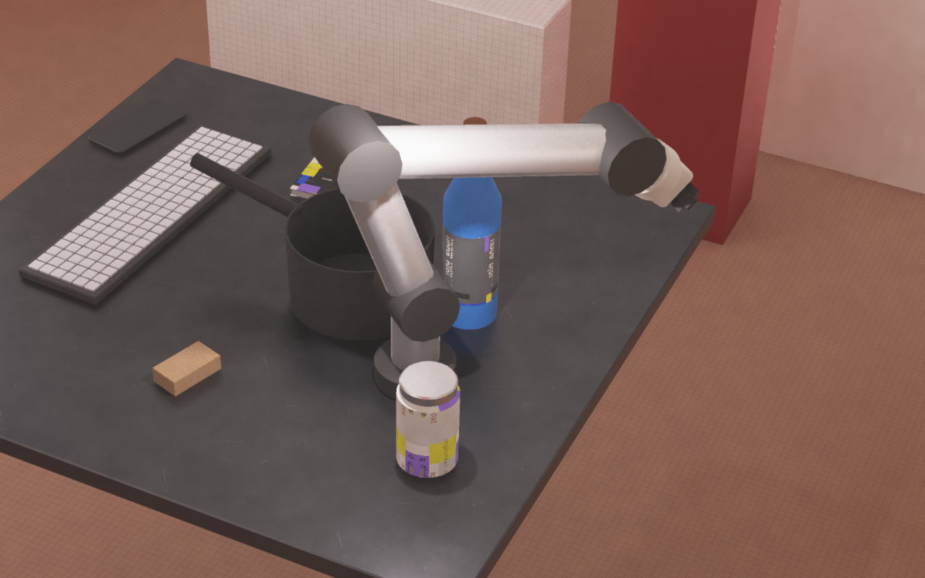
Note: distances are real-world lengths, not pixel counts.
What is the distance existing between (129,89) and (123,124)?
5.412ft

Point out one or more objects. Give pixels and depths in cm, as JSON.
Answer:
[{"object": "jar", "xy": [428, 419], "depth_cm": 208.3}, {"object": "box", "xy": [186, 368], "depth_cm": 226.3}]

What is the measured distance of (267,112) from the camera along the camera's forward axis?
9.199 ft

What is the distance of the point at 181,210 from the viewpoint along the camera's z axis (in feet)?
8.377

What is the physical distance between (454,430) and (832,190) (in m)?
2.178

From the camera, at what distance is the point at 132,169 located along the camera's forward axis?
104.94 inches

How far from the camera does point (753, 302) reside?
373.6cm

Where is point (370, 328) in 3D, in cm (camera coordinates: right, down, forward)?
(-12.2, 5.2, 234.3)

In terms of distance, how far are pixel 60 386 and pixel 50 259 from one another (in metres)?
0.257

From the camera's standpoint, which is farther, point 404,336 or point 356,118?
point 404,336

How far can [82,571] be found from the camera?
3.076 metres

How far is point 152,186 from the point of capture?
8.545 feet

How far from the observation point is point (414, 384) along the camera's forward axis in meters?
2.086

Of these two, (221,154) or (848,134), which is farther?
(848,134)

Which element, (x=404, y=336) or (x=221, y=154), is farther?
(x=221, y=154)

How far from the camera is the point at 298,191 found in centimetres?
261.0

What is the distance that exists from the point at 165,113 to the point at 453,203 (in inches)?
27.48

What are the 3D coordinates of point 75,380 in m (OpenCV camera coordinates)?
(-0.496, 0.117, 2.276)
